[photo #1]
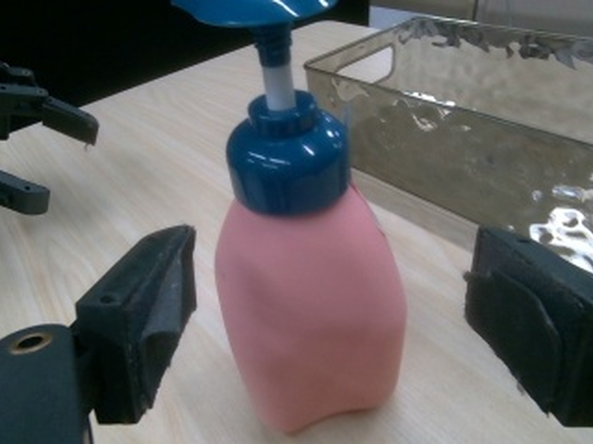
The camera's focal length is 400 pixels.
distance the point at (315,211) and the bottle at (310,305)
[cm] About 3.2 cm
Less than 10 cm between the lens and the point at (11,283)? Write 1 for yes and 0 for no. 0
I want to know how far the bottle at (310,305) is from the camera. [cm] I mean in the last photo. About 13.1 cm
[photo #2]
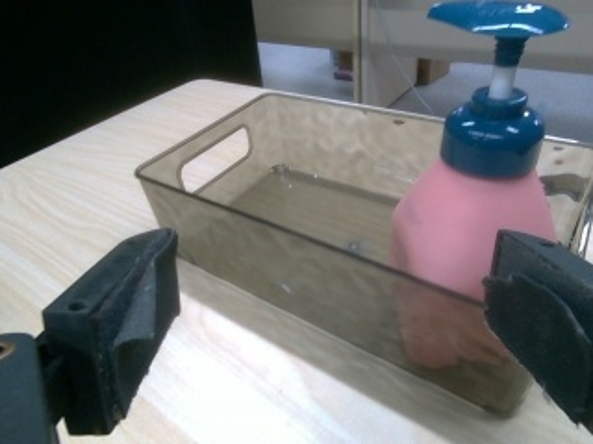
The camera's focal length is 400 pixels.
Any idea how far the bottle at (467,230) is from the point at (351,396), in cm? About 11.2 cm
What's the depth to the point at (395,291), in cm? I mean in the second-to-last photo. About 14.3 cm
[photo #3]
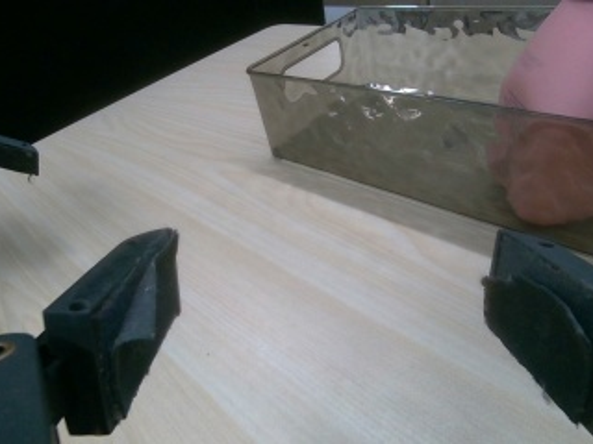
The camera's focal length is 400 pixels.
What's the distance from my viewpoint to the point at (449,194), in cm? About 24.4 cm
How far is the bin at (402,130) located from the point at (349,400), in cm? About 15.0 cm
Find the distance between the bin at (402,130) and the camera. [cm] About 23.5 cm
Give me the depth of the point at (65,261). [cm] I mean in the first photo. About 28.5 cm
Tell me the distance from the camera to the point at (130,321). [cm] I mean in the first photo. About 6.5 cm
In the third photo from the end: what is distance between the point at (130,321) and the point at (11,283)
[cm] About 26.9 cm
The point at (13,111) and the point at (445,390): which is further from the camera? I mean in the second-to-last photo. The point at (13,111)
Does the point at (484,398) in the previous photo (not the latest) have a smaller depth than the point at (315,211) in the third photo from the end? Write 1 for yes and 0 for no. 0
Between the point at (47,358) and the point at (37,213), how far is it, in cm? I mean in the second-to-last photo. About 38.5 cm
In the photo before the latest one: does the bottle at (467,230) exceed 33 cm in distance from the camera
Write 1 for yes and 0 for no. 0
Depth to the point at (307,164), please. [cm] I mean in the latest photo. About 32.2 cm
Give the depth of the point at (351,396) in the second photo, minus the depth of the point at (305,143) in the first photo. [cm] 10.2 cm
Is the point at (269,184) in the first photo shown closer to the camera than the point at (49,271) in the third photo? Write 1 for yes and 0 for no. 1
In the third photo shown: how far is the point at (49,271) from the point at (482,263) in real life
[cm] About 29.2 cm
